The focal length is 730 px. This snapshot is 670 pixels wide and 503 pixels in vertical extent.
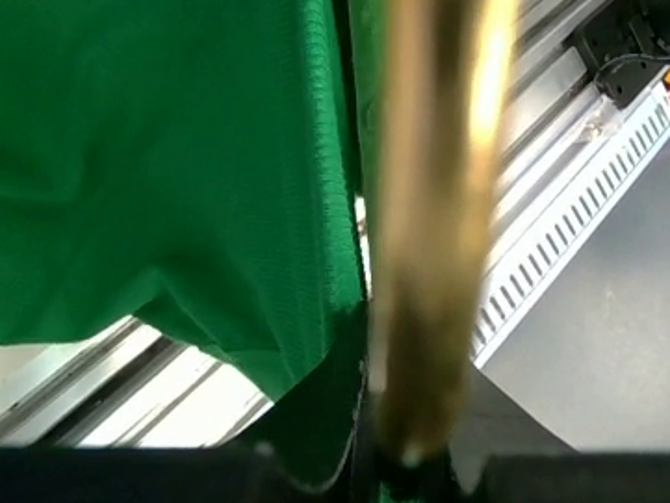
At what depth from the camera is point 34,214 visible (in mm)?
288

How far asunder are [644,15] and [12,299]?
470mm

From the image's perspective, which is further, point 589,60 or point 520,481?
point 589,60

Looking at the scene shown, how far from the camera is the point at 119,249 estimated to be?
27.7cm

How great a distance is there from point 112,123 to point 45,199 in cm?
4.2

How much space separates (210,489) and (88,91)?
261 millimetres

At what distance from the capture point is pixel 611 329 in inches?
19.60

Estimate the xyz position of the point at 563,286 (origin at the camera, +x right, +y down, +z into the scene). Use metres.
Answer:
(0.154, 0.024, 0.476)

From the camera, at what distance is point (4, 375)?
312mm

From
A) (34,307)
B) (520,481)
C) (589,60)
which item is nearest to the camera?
(520,481)

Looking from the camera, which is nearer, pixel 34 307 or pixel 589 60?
pixel 34 307

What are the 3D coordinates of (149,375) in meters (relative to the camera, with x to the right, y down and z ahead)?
(-0.083, 0.056, 0.342)

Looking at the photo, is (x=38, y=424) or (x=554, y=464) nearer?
(x=554, y=464)

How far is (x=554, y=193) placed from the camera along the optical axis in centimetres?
47.8

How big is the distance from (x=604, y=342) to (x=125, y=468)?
0.50 meters

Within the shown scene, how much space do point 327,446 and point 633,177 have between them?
50.5 centimetres

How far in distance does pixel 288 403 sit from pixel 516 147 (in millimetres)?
405

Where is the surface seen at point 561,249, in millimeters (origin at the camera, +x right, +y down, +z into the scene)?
(153, -1, 477)

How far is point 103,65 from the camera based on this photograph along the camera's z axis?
267mm

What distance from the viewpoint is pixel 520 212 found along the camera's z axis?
18.21 inches

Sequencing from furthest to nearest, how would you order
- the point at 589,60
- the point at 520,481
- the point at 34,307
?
the point at 589,60, the point at 34,307, the point at 520,481

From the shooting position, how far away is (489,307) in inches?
17.41

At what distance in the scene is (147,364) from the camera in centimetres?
34.2
